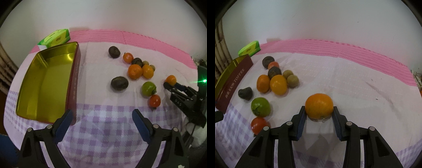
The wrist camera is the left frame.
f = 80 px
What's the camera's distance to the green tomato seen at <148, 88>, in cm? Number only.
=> 16.1
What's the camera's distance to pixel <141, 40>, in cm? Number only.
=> 31.4
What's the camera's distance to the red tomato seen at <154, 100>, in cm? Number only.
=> 15.1
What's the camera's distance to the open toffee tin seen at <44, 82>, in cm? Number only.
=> 20.0
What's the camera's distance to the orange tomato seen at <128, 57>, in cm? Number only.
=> 21.3
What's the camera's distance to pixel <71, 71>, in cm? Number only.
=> 15.7
